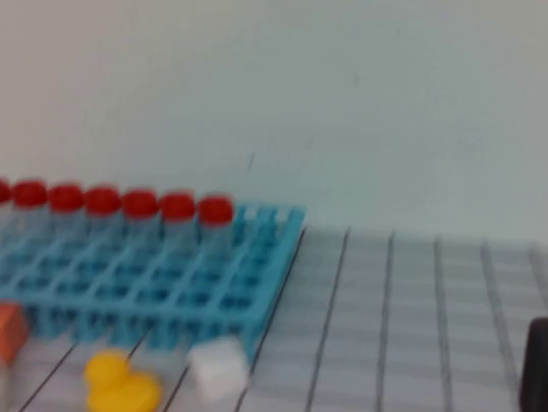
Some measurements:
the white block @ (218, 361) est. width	3.8 centimetres.
